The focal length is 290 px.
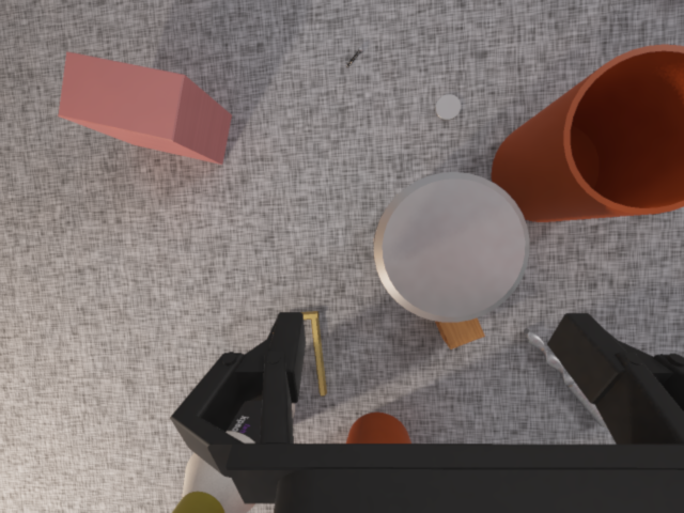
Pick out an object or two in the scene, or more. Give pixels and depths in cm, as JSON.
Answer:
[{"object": "can", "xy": [451, 247], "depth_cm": 13.7}, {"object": "bolt", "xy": [355, 56], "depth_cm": 23.7}, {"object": "coin", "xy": [448, 107], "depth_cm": 23.3}, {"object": "mug", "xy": [605, 143], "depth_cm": 21.3}, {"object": "block", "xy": [460, 332], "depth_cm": 22.0}, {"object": "hex key", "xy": [317, 350], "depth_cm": 25.6}]

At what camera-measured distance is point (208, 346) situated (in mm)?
274

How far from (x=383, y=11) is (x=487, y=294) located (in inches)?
9.57

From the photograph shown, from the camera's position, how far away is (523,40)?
0.741ft

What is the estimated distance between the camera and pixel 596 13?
219 millimetres

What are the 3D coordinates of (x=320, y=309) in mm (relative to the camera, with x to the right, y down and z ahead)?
(-20, 48, 259)

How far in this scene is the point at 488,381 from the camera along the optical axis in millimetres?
248

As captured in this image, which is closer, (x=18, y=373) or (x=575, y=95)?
(x=575, y=95)

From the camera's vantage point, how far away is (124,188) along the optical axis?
27.1 centimetres

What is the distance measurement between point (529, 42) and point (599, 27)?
5.0cm

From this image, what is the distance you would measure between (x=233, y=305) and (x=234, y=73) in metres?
0.207

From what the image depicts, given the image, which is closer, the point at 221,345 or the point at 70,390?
the point at 221,345

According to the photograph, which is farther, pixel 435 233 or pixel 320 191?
pixel 320 191

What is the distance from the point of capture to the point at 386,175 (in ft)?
0.803

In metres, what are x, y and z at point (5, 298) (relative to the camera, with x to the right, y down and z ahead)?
(-0.345, 0.043, 0.294)

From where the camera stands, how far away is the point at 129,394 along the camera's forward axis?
0.941 ft

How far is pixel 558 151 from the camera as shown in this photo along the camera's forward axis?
151 mm

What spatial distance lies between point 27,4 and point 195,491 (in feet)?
1.437
